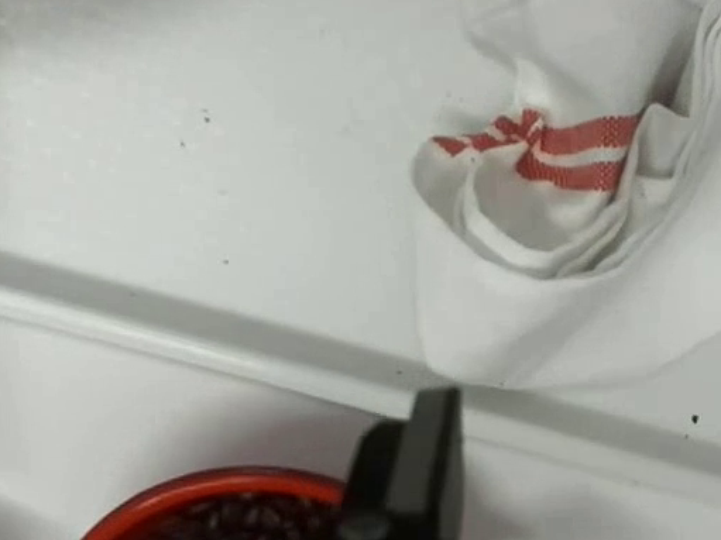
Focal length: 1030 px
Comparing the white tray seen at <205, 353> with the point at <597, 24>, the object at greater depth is the white tray seen at <205, 353>.
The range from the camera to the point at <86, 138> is 41.5 centimeters.
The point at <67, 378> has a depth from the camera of 43.9 centimeters.
